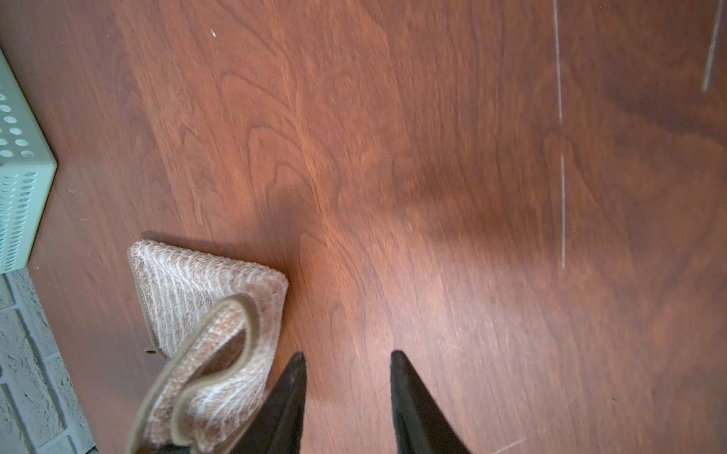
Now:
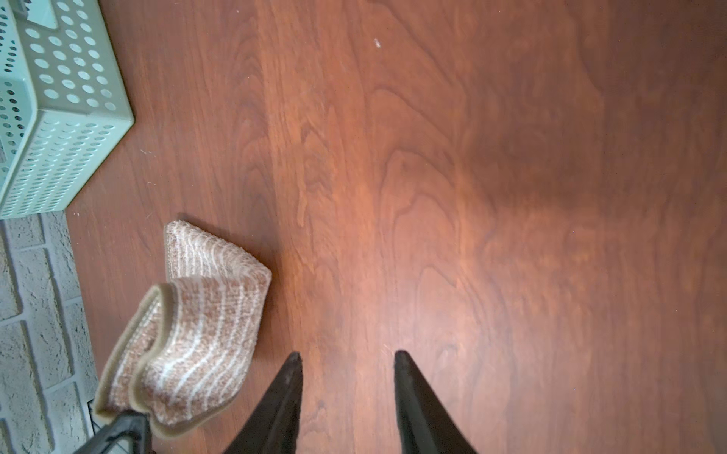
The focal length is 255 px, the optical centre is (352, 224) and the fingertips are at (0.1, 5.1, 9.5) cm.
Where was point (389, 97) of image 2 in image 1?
[234, 80]
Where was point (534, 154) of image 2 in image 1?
[350, 99]
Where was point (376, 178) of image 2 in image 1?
[244, 160]
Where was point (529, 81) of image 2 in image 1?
[329, 32]
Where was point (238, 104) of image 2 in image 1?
[128, 122]
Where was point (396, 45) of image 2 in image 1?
[227, 31]
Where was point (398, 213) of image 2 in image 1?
[268, 188]
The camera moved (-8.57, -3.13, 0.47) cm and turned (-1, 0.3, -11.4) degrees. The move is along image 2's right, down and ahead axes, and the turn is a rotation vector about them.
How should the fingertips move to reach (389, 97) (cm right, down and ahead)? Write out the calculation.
In image 1: (234, 80)
Lens distortion: small
Corrected for the turn = (234, 80) rotated by (1, -0.3, 11.4) degrees = (263, 53)
Parallax in x = 263 - 389 = -126 px
Pixels from centre = 263 - 352 = -89 px
Depth = (focal length * move right - pixels from centre * move ahead) / parallax = (255 * (-8.57) - (-89) * 0.47) / (-126) = (-2185.35 - (-41.83)) / (-126) = -2143.52 / (-126) = 17.0 cm
Right of the camera: about 2.5 cm
Down from the camera: about -7.9 cm
From the fingertips = (right, down, depth) - fingertips = (2.5, -7.9, 17.0) - (0.1, 5.1, 9.5) = (2.4, -13.0, 7.5) cm
Between the fingers? no
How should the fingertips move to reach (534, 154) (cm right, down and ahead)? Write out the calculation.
In image 1: (350, 99)
Lens distortion: small
Corrected for the turn = (350, 99) rotated by (1, -0.3, 11.4) degrees = (374, 95)
Parallax in x = 374 - 534 = -160 px
Pixels from centre = 374 - 352 = 22 px
Depth = (focal length * move right - pixels from centre * move ahead) / parallax = (255 * (-8.57) - 22 * 0.47) / (-160) = (-2185.35 - 10.34) / (-160) = -2195.69 / (-160) = 13.7 cm
Right of the camera: about 9.8 cm
Down from the camera: about -3.5 cm
From the fingertips = (right, down, depth) - fingertips = (9.8, -3.5, 13.7) - (0.1, 5.1, 9.5) = (9.7, -8.6, 4.2) cm
Between the fingers? no
